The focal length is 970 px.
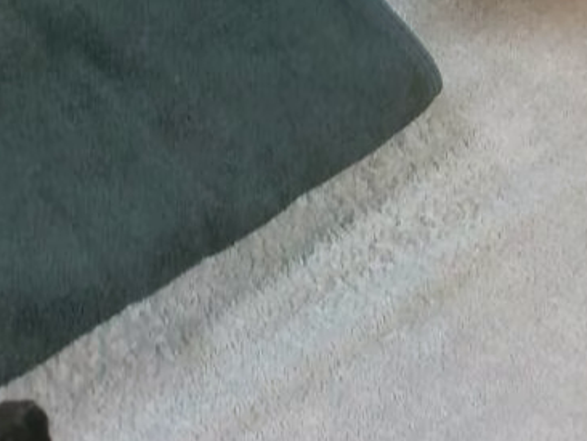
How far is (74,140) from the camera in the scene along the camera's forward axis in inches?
13.72

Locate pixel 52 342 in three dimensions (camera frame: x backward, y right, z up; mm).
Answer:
(-325, -80, -40)

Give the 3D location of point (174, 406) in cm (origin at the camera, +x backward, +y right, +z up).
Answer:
(-34.3, -4.2, -6.5)

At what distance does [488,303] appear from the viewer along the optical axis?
436 millimetres

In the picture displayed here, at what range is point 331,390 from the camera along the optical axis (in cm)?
37.9

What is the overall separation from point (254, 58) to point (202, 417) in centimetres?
14.6

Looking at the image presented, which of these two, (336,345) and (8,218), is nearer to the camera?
(8,218)

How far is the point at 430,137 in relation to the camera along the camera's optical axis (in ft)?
1.435

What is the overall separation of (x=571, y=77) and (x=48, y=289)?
0.295 meters

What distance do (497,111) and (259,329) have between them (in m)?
0.172

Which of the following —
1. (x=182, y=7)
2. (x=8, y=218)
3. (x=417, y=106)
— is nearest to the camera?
(x=8, y=218)

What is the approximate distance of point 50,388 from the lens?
0.321m

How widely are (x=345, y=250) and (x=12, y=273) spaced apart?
0.137 metres

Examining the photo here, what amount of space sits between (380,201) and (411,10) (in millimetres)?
97

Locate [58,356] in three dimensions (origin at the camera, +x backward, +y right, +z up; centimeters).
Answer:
(-32.6, -7.8, -4.5)

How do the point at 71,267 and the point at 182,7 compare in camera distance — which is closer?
the point at 71,267

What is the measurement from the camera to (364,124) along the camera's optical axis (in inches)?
16.48

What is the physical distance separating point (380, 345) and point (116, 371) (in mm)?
115

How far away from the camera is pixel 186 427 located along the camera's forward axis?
34.3 cm

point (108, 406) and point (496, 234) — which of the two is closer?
point (108, 406)

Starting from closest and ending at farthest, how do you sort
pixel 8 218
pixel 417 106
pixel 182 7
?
1. pixel 8 218
2. pixel 182 7
3. pixel 417 106

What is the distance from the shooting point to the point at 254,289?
37.2 cm

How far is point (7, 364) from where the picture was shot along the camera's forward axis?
316 mm
